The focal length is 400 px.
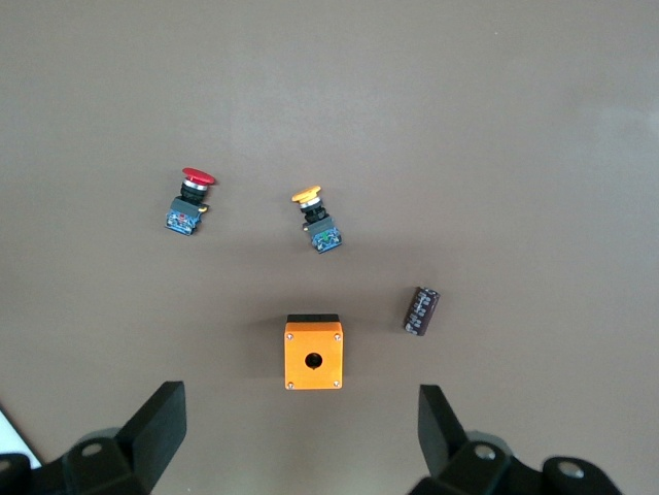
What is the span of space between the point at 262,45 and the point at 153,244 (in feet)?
0.94

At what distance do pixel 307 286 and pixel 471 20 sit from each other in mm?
397

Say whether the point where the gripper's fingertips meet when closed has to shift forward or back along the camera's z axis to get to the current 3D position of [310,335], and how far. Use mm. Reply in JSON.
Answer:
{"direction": "forward", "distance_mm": 331}

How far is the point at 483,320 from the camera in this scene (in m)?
0.57

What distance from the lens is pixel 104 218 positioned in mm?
512

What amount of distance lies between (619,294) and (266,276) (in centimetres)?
50.9

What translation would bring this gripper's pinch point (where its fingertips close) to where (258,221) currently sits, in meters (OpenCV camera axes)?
(-0.085, -0.096, 0.361)

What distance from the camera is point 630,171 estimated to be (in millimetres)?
539

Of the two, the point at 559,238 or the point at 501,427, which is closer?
the point at 559,238

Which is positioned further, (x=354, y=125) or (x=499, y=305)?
(x=499, y=305)

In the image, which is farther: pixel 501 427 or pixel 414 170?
pixel 501 427

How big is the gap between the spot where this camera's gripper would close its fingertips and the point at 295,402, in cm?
44.8

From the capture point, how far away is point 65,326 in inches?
21.14

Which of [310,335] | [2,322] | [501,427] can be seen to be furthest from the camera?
[501,427]

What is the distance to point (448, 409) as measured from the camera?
12.6cm

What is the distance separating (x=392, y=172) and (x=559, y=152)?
0.23 meters

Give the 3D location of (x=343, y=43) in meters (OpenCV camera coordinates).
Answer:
(0.014, -0.252, 0.487)

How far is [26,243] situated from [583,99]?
750 mm

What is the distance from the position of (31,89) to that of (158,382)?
40.7cm

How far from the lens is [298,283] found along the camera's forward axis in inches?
21.41

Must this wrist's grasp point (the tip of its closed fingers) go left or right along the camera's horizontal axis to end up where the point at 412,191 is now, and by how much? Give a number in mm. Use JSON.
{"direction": "right", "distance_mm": 117}

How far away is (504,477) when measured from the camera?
9.7cm

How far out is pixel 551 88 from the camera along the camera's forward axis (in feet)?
1.68

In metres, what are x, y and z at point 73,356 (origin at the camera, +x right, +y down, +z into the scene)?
(-0.357, 0.148, 0.546)

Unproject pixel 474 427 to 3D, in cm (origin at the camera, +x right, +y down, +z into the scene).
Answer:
(21.7, 27.2, 60.4)

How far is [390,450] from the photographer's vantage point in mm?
603

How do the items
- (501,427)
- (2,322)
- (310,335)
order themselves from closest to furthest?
(310,335)
(2,322)
(501,427)
